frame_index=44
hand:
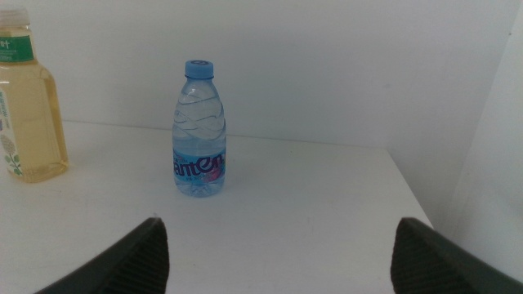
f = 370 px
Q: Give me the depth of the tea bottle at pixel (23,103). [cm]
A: Approx. 42.3 cm.
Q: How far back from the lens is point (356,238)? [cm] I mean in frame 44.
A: Approx. 41.6 cm.
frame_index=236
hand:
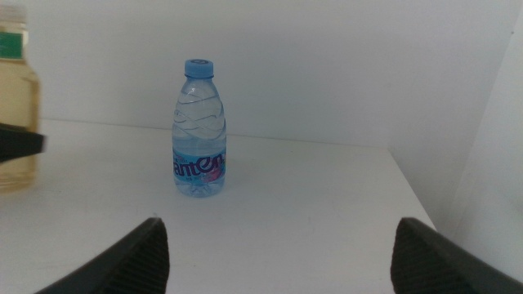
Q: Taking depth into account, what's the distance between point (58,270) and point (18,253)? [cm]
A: Approx. 4.9 cm.
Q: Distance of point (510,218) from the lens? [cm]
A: Approx. 51.4 cm.
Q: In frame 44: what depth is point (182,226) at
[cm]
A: Approx. 41.0 cm.
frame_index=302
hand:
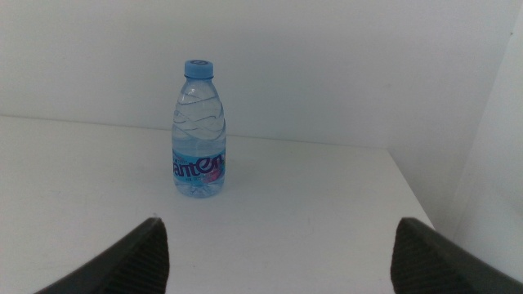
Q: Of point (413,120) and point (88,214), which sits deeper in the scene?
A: Point (413,120).
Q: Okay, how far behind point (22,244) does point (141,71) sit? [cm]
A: Approx. 24.2 cm.
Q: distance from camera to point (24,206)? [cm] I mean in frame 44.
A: Approx. 42.0 cm.
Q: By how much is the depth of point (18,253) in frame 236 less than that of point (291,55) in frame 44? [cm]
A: 23.2 cm.
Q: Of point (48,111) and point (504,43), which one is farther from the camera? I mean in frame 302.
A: Point (48,111).
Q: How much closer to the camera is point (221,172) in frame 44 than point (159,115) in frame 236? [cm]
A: 17.3 cm.
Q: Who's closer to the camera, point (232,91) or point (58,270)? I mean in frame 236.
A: Point (58,270).
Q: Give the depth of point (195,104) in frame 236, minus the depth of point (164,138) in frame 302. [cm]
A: -20.2 cm.
